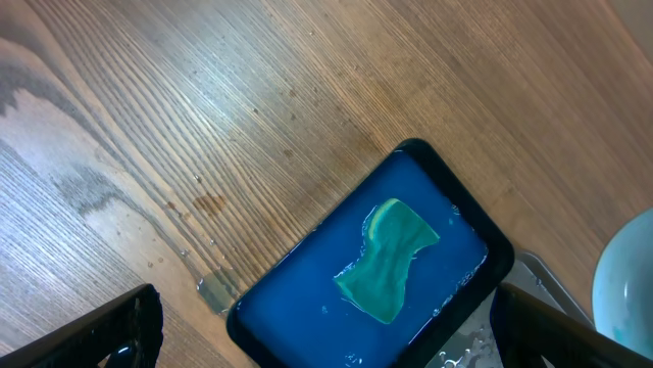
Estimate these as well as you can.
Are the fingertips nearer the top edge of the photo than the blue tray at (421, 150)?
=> No
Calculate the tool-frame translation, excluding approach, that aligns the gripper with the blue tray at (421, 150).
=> Right: 102 millimetres / down: 52 millimetres
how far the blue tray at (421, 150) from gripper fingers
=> Approx. 288 millimetres
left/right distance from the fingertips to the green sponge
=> Right: 65 millimetres
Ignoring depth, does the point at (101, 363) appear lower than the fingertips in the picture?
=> Yes
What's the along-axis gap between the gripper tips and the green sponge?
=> Approx. 208 millimetres
